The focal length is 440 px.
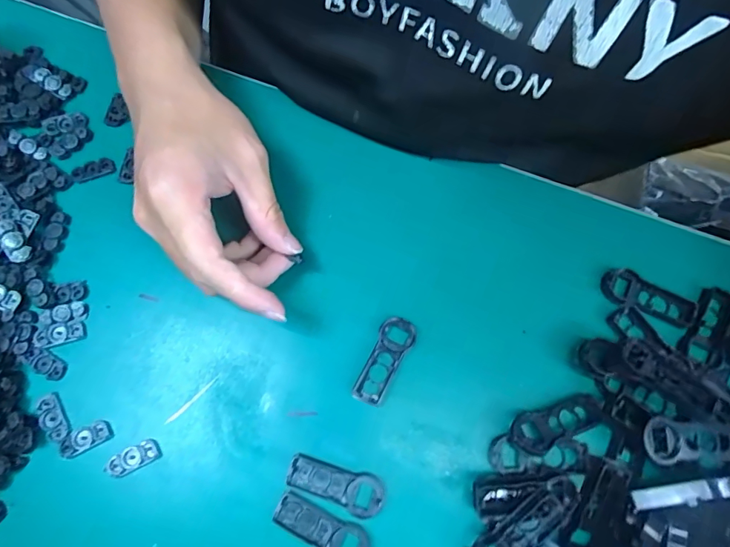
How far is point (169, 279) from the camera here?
11.31 inches

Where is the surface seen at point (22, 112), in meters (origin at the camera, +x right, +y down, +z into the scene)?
(-0.238, -0.112, 0.308)

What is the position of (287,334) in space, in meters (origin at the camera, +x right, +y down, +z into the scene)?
(-0.049, 0.039, 0.281)

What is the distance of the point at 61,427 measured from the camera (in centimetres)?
25.9

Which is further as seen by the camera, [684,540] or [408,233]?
[408,233]

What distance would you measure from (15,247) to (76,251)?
0.107 feet

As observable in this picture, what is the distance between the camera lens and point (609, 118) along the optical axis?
0.26 m

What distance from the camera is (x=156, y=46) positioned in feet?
0.81

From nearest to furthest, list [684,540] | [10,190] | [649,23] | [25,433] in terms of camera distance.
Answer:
1. [649,23]
2. [684,540]
3. [25,433]
4. [10,190]

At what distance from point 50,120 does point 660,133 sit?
41.3 cm

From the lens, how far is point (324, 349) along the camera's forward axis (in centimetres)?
28.1

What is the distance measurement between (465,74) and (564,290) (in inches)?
5.75

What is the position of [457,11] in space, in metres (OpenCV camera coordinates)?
(0.045, -0.129, 0.219)

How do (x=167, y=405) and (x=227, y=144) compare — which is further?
(x=167, y=405)

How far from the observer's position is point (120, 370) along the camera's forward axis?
0.888 feet

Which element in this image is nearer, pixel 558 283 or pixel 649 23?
pixel 649 23

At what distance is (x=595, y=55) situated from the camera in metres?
0.21

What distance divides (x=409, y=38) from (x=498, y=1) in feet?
0.17

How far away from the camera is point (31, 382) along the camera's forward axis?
0.27 m

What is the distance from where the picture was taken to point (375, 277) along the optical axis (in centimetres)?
29.6

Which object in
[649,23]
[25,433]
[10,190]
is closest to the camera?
[649,23]

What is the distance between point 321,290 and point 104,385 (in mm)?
142

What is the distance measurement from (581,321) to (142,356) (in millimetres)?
273
